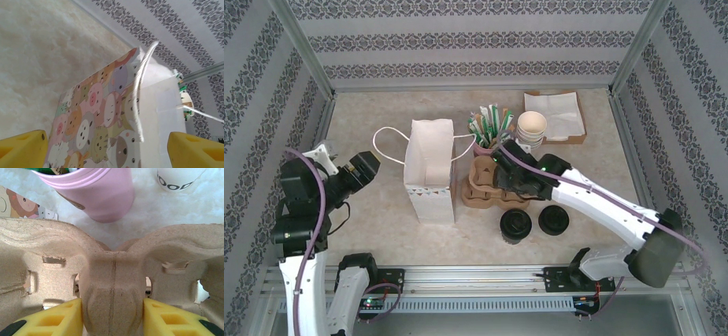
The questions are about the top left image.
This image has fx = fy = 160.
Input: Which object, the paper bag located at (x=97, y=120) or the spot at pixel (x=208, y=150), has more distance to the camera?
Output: the paper bag located at (x=97, y=120)
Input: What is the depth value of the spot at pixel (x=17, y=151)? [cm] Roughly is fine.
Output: 6 cm
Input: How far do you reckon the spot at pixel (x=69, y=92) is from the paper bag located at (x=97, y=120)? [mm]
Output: 160 mm
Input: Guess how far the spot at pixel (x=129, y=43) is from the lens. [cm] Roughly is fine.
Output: 78 cm
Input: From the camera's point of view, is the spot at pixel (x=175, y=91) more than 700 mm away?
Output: nope
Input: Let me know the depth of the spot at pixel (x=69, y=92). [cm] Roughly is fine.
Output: 39 cm
